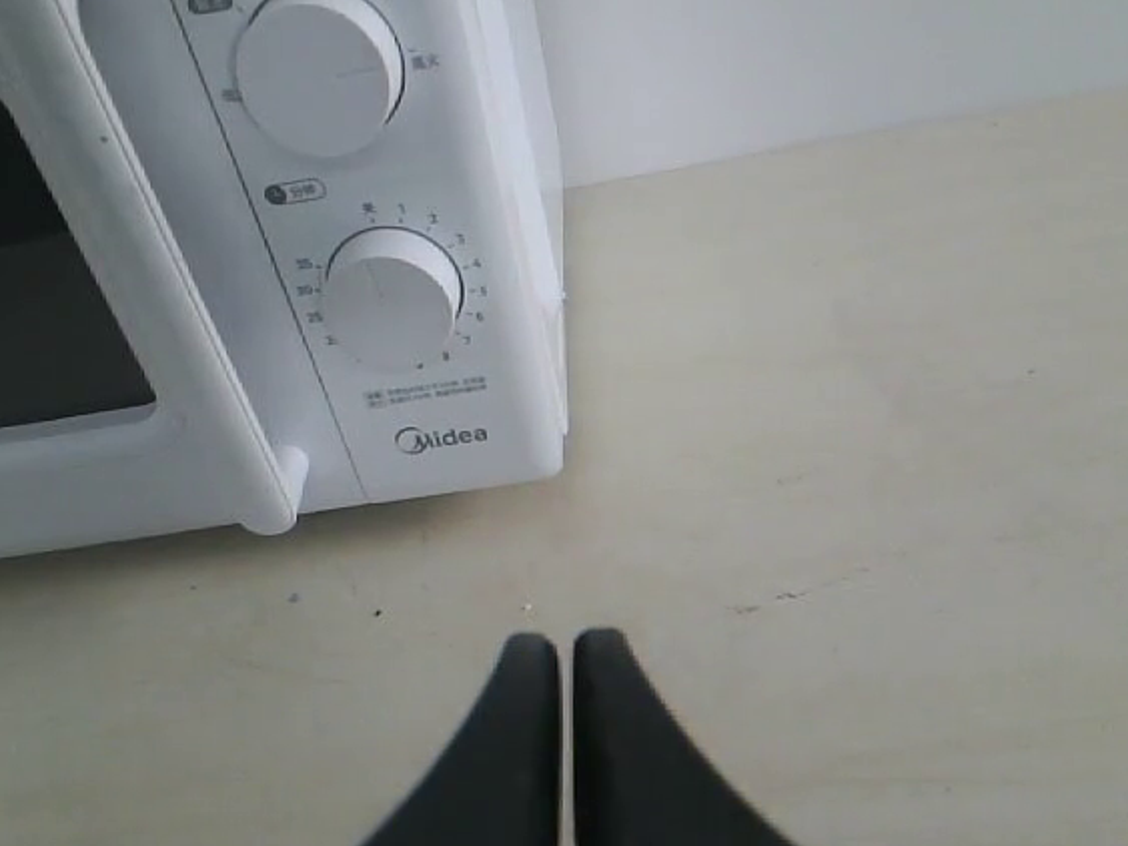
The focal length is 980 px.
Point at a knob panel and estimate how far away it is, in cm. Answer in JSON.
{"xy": [397, 299], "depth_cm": 32.4}
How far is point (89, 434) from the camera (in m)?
0.356
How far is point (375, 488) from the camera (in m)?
0.392
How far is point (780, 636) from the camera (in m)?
0.327
